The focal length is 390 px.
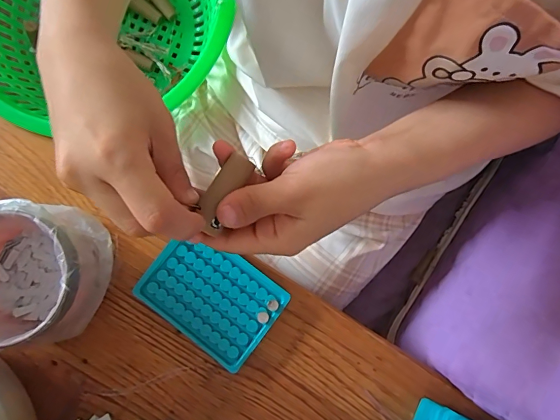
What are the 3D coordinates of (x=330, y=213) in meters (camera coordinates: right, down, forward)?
(0.028, 0.002, 0.222)

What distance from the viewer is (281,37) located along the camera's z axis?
12.46 inches

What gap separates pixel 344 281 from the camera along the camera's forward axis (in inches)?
17.80

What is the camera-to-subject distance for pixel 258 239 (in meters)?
0.233

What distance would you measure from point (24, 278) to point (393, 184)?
1.223 ft

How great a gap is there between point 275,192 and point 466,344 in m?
0.291

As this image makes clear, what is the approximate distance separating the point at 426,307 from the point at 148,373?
32.6 centimetres

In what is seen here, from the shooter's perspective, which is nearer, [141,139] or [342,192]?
[141,139]

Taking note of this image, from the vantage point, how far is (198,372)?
39.0 cm

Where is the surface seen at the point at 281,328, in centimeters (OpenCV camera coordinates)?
(0.1, 12.4, 40.7)

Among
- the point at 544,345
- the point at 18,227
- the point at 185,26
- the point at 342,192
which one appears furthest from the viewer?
the point at 185,26

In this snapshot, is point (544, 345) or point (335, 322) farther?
point (335, 322)

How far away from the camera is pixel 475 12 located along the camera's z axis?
20.8 centimetres

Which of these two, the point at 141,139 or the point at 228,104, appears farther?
the point at 228,104

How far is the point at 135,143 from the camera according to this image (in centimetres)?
18.1

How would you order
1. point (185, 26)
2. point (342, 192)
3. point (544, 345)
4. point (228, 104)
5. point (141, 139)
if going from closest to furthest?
point (141, 139) → point (342, 192) → point (544, 345) → point (228, 104) → point (185, 26)

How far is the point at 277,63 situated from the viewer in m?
0.340

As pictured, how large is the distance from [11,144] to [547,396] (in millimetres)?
542

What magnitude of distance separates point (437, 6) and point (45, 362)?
17.57 inches

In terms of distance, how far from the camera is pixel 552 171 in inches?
16.91

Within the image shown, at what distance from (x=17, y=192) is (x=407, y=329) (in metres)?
0.481

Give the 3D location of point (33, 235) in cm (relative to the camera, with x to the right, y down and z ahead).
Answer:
(-24.9, 2.6, 37.8)

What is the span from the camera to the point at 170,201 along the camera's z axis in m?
0.179
